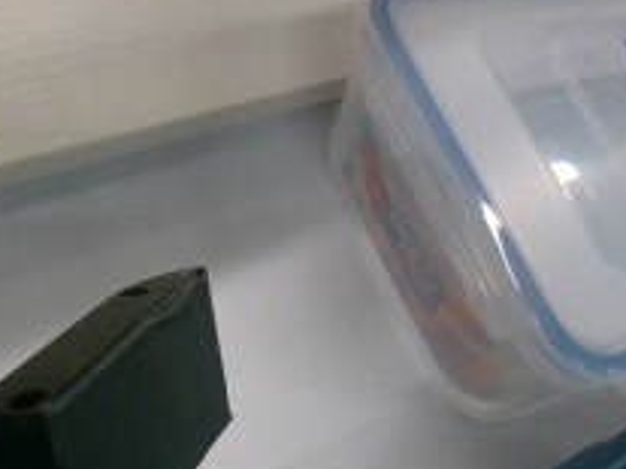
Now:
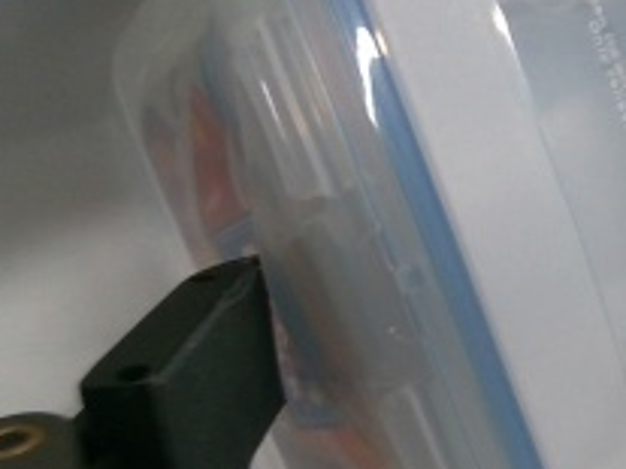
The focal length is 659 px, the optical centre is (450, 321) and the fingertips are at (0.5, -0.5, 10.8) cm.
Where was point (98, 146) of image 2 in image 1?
[320, 190]
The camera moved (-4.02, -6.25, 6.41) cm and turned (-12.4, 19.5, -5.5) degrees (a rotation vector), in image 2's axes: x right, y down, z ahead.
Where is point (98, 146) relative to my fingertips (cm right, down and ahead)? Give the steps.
Same point in image 1: (320, 190)
Lens distortion: small
With the camera's turn undone = (320, 190) rotated by (12.4, -19.5, 5.5) degrees = (62, -28)
Parallax in y = -28 − 146 = -174 px
Pixels from centre = -28 − 321 = -349 px
Depth = (focal length × move down − pixels from centre × move ahead) / parallax = (659 × (-6.25) − (-349) × 6.41) / (-174) = (-4118.75 − (-2237.09)) / (-174) = -1881.66 / (-174) = 10.8 cm
Right of the camera = (x − centre x) × depth / focal length = (98 − 450) × 10.8 / 659 = -5.8 cm
Down from the camera = (y − centre y) × depth / focal length = (146 − 321) × 10.8 / 659 = -2.9 cm
From the fingertips = (right, down, depth) − fingertips = (-5.8, -2.9, 10.8) − (0.5, -0.5, 10.8) = (-6.3, -2.4, 0.0) cm
Between the fingers? no
